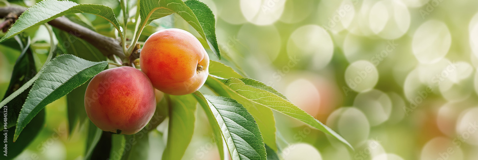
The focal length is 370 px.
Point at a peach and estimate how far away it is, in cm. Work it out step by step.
Pixel: (120, 100)
Edges: (84, 99), (155, 101)
Span in pixels = sqrt((155 - 84)^2 + (101 - 99)^2) = 71 px
Actual span: about 6.4 cm
Depth = focal length * actual span / span in pixels = 370 * 6.4 / 71 = 33.4 cm
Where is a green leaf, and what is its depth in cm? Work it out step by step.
Pixel: (272, 103)
Edges: (210, 75), (351, 145)
Span in pixels = sqrt((351 - 210)^2 + (145 - 75)^2) = 157 px
Actual span: about 14.2 cm
Depth = focal length * actual span / span in pixels = 370 * 14.2 / 157 = 33.5 cm
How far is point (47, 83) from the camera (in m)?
0.282
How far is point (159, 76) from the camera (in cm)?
34.7
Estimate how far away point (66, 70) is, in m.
0.299
